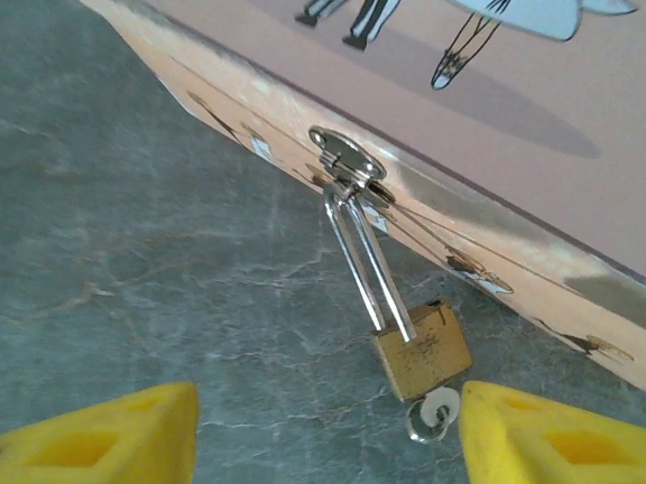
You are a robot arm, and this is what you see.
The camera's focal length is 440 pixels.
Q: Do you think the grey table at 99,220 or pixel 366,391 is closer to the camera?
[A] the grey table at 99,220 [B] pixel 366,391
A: B
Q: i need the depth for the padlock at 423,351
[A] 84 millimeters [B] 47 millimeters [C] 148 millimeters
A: C
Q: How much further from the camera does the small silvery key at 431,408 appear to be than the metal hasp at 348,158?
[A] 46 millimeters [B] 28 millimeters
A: A
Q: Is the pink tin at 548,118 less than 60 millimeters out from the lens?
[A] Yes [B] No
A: B
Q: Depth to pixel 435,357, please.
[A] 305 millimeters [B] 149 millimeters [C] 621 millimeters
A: B
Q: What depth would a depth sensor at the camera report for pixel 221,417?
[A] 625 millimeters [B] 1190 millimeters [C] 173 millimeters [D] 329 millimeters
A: C
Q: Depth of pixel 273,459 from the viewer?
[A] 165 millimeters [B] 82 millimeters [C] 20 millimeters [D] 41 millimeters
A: A
